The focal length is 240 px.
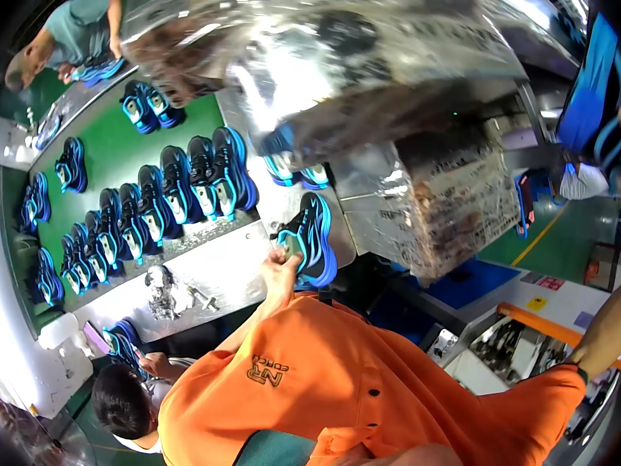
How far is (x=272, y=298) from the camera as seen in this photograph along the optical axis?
460mm

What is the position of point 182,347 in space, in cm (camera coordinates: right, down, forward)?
(-54.2, 48.2, 82.3)

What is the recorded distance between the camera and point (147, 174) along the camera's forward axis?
2.072 feet

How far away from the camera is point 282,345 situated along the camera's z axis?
268 mm

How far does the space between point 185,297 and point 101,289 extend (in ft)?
1.445

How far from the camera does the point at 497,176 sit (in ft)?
1.219

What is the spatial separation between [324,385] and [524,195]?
187.3 centimetres

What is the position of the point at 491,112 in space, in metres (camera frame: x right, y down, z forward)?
(0.391, -0.262, 0.357)

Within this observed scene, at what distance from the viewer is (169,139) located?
2.265ft

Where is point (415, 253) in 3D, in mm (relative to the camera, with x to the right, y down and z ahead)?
(188, 37, 399)

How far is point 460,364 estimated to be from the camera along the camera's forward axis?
86.9 centimetres

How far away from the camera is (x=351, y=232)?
77.2 centimetres

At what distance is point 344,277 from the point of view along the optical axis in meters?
1.618

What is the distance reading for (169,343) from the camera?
2.623 feet

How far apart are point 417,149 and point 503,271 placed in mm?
1316
